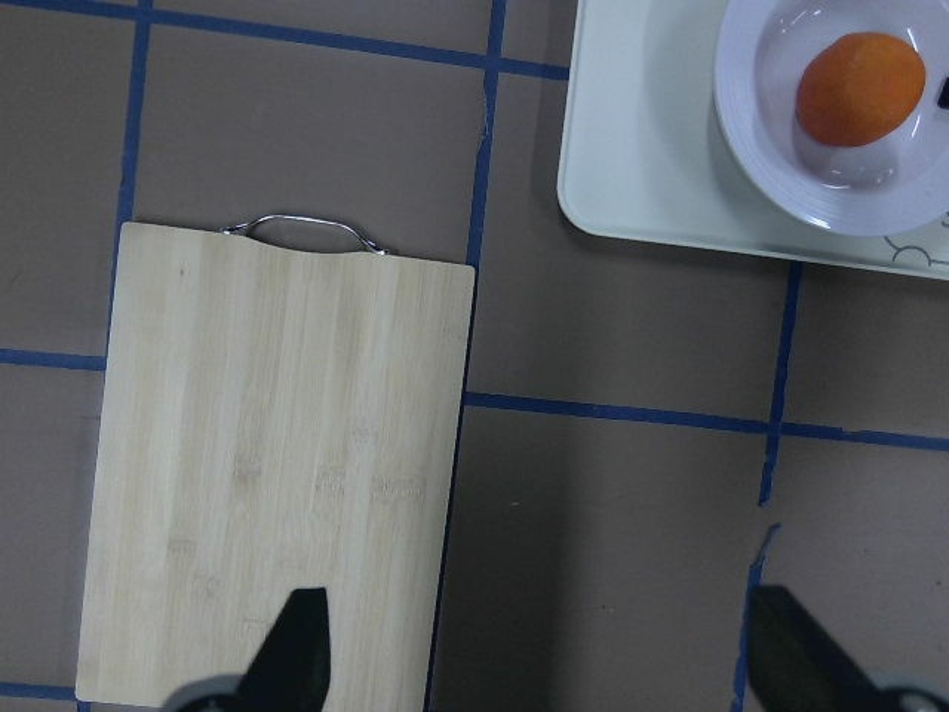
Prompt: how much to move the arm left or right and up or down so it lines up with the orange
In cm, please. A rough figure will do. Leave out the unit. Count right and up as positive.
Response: (23, 20)

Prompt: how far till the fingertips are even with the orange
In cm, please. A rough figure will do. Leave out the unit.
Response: 31

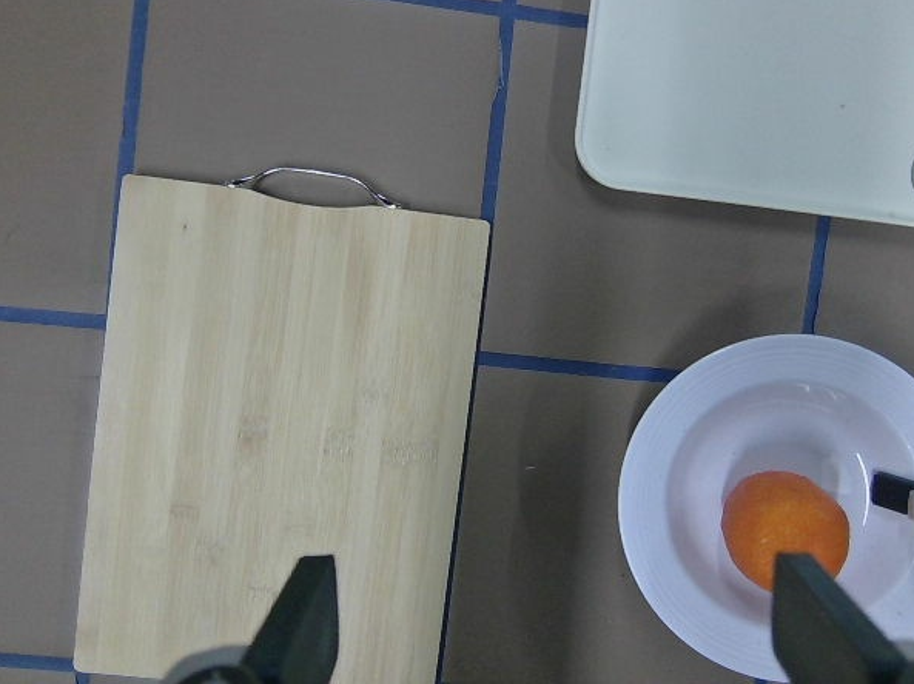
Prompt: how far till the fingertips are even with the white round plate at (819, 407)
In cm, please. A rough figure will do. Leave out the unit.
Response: 33

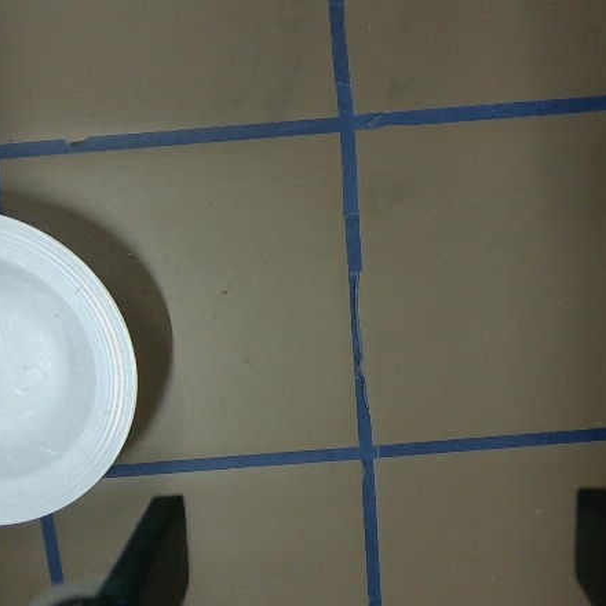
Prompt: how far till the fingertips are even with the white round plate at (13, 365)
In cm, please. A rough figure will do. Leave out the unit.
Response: 29

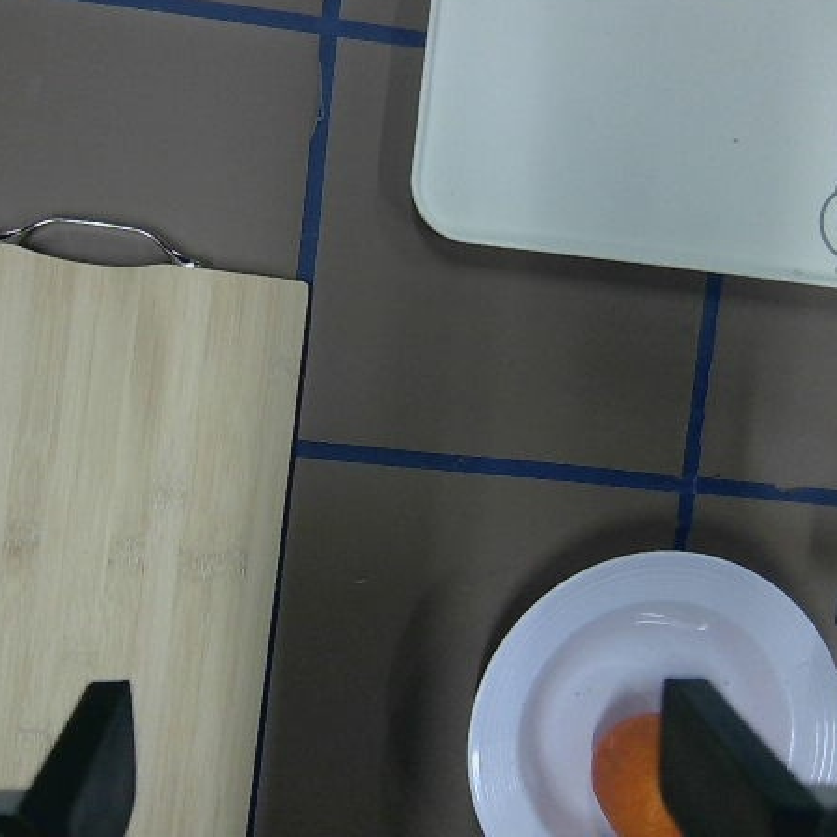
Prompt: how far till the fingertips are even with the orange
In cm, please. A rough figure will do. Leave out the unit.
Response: 29

